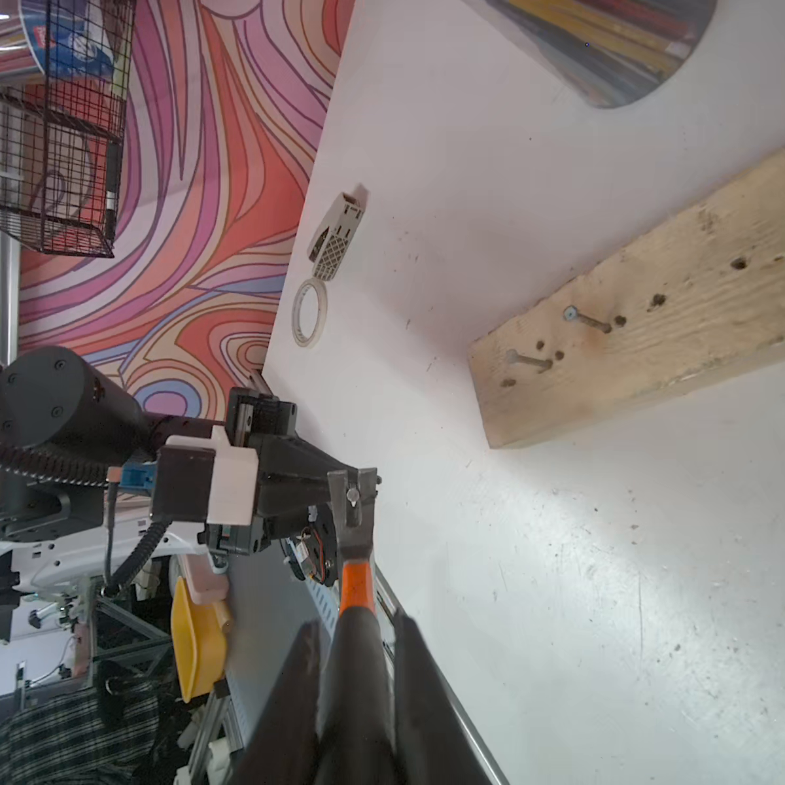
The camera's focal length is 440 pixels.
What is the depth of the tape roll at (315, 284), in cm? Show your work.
True size ≈ 9.2 cm
Edge pixels: (309, 279), (309, 346)
Apparent size = 346 − 279 = 67 px
Distance = focal length × true size ÷ apparent size = 440 × 9.2 ÷ 67 = 60.4 cm
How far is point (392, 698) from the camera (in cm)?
7.1
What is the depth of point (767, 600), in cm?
22.8
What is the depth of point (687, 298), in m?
0.230
